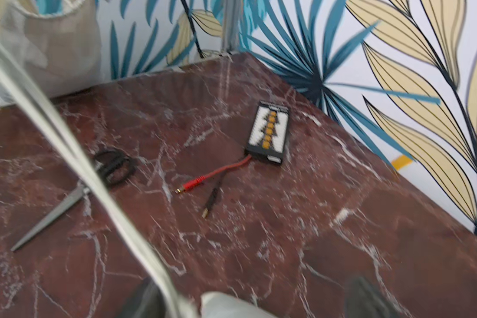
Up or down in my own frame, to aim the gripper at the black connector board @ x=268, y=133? down
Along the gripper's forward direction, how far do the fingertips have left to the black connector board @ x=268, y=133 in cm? ~40.5 cm
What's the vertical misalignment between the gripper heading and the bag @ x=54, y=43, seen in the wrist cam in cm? up 0.7 cm
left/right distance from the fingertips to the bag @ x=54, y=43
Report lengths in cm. left 25.6 cm
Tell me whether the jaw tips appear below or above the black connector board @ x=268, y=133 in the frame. below
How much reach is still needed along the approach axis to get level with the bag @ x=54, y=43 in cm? ~30.8 cm
